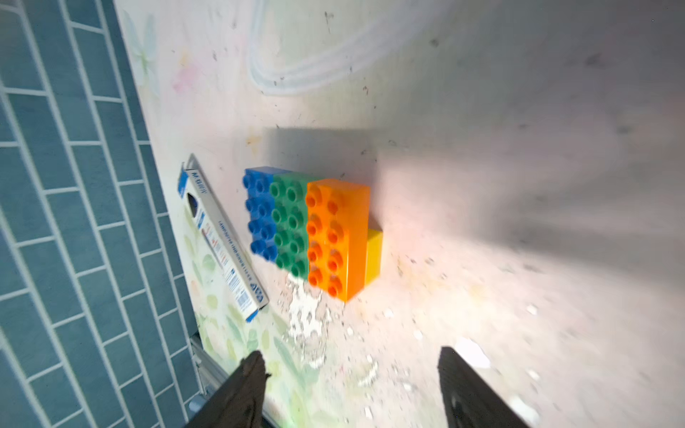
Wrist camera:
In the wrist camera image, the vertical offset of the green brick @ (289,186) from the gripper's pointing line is 0.040 m up.
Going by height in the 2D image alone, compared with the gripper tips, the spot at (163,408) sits lower.
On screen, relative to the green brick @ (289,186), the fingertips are lower.
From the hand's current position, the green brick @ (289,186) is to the left.
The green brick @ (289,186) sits 0.147 m from the camera.
